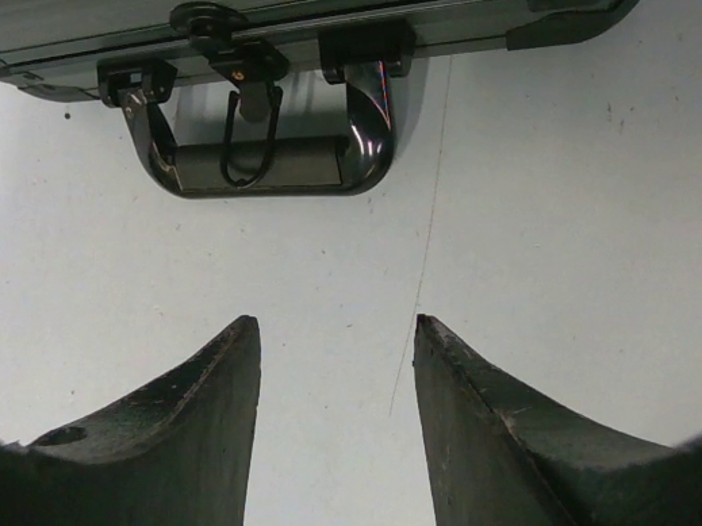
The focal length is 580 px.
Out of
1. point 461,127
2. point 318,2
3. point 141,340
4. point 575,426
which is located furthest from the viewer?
point 141,340

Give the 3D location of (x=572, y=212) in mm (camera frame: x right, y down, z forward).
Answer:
(88, -20, 233)

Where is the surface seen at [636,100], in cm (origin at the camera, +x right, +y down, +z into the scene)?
(11.1, -6.3, 22.8)

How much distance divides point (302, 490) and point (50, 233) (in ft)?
0.704

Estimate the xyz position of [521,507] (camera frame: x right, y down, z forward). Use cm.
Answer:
(1.8, 2.6, 6.3)

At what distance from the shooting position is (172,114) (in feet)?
1.039

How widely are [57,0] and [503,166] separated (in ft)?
0.630

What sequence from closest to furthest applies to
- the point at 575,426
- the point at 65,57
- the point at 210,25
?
the point at 575,426 → the point at 210,25 → the point at 65,57

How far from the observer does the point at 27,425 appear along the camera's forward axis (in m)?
0.336

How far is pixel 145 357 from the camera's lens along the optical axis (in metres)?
0.307

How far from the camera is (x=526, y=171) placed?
0.241 m

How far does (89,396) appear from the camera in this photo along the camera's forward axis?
320 mm

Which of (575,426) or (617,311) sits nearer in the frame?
(575,426)

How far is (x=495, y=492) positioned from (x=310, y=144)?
205 millimetres

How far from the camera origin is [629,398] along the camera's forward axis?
0.717 feet

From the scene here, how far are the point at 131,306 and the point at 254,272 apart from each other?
79mm

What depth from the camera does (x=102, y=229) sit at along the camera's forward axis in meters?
0.328

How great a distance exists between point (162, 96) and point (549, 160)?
178mm

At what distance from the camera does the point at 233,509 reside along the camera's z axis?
0.359 ft

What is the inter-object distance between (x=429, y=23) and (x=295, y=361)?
15.7 cm

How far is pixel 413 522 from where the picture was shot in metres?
0.245

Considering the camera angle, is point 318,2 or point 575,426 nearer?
point 575,426

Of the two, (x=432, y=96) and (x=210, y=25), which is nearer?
(x=210, y=25)
